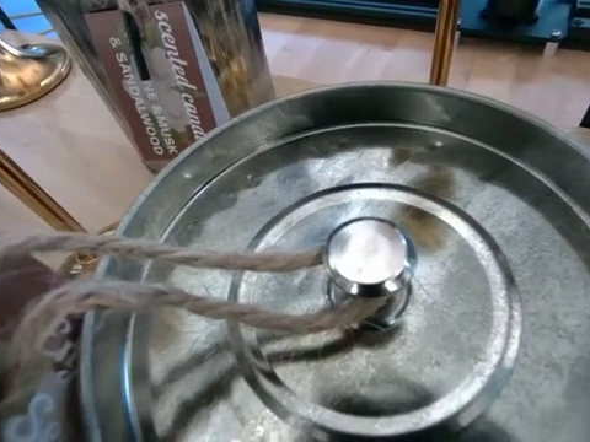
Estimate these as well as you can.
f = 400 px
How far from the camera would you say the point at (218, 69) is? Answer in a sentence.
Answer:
It's about 13.8 centimetres away.
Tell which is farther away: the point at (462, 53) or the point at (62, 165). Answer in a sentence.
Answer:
The more distant is the point at (462, 53).
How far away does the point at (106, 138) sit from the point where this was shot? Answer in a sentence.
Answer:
It's about 22.3 centimetres away.
